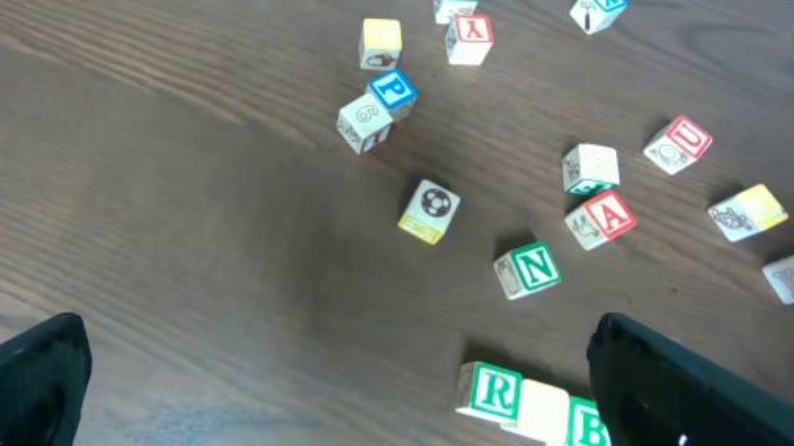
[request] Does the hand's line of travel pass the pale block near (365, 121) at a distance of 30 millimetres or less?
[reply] no
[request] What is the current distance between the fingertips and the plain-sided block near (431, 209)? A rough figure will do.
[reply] ~268 millimetres
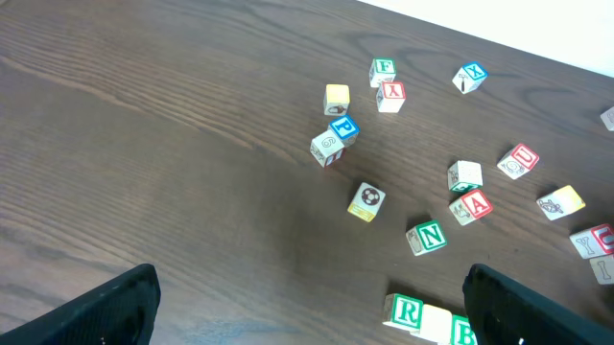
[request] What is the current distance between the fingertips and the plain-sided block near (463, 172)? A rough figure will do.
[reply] ~347 millimetres
